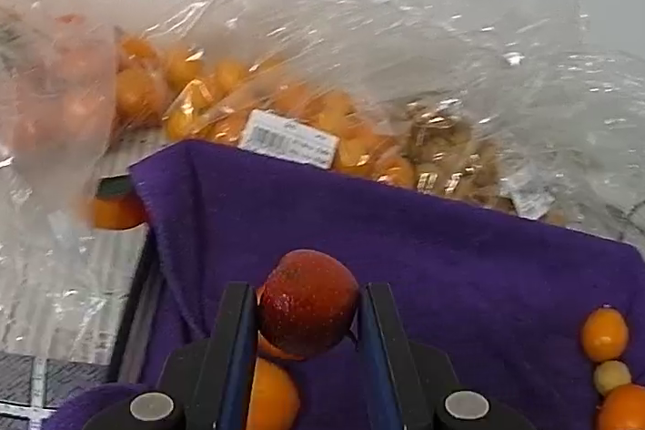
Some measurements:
For the purple towel at pixel (498,291), the stationary target, which direction must the small red fruit at pixel (307,299) be moved horizontally in the image?
right
Is the small red fruit at pixel (307,299) a place that the purple towel at pixel (498,291) reaches by moving closer to the camera or farther from the camera?
closer
Is the width of the small red fruit at pixel (307,299) shorter than 0.3 inches? (yes/no)
no
